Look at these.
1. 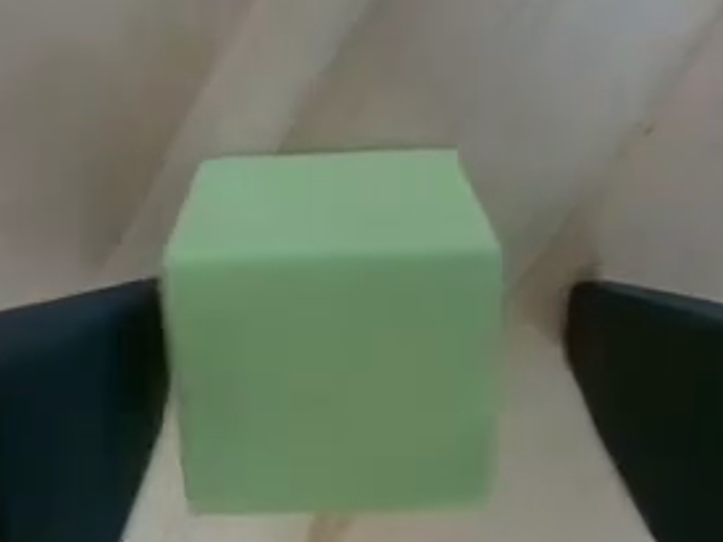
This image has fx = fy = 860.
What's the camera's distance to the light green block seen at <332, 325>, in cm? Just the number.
7.7

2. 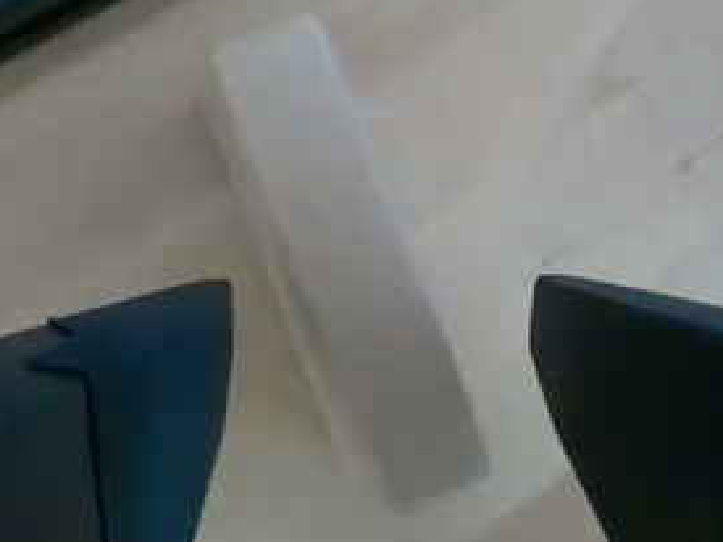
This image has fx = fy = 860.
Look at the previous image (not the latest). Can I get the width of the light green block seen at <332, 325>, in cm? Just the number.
3.1

